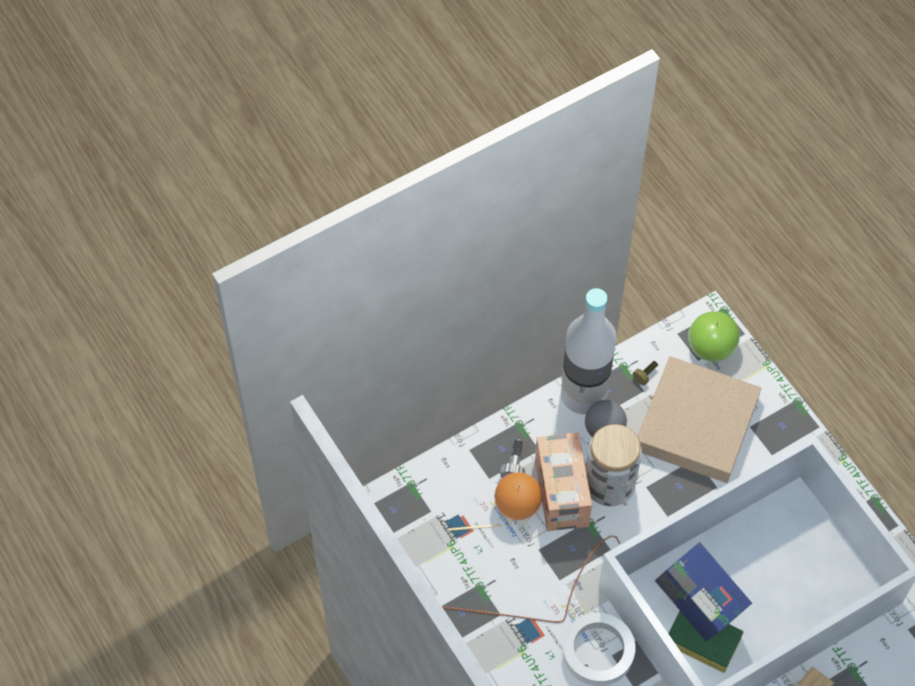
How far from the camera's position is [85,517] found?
3616 mm

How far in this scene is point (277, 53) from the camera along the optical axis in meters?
4.164

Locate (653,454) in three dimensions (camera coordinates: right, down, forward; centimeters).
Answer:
(30.8, 17.5, 296.8)

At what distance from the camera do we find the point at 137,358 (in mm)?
3786

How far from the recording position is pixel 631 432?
284.8 cm

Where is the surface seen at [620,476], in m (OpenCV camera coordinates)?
(0.245, 0.201, 2.838)

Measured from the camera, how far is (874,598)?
8.973 ft

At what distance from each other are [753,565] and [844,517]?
0.514ft

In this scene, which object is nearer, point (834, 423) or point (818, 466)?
point (818, 466)

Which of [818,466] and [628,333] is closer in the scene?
[818,466]

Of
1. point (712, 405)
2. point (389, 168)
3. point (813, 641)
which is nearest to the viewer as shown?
point (813, 641)

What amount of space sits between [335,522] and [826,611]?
2.468ft

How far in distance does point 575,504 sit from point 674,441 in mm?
209

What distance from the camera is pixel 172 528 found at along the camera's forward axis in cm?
360.5

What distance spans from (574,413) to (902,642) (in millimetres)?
615

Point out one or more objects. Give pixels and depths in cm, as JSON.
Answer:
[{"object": "jar", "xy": [613, 464], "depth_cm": 282.2}, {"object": "box", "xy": [563, 481], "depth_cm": 287.0}]

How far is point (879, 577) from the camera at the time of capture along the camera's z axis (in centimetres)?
286.6

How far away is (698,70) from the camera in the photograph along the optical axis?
4144mm
